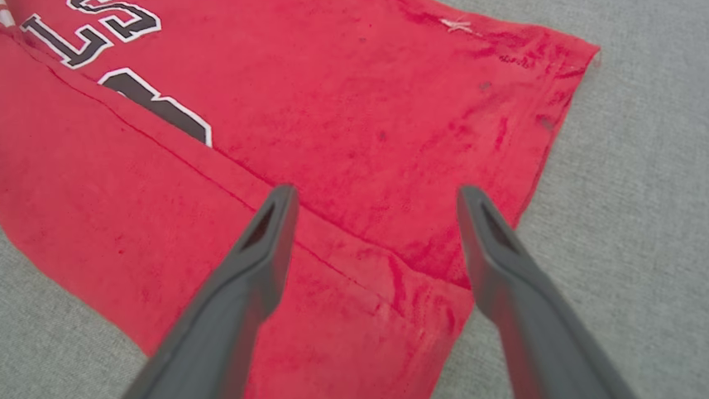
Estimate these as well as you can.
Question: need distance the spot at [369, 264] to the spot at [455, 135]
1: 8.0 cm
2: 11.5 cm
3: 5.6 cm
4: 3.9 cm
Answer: 1

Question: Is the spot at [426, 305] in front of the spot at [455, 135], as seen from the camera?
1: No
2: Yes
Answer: 2

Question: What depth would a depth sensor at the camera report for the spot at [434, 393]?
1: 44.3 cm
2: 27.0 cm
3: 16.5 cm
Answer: 3

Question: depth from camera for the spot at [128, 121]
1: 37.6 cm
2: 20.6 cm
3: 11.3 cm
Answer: 2

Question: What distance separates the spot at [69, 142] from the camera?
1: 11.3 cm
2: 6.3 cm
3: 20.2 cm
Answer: 3

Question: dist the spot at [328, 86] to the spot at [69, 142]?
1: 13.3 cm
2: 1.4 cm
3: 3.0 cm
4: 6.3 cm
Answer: 1

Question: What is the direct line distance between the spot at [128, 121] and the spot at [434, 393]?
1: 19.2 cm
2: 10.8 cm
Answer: 1

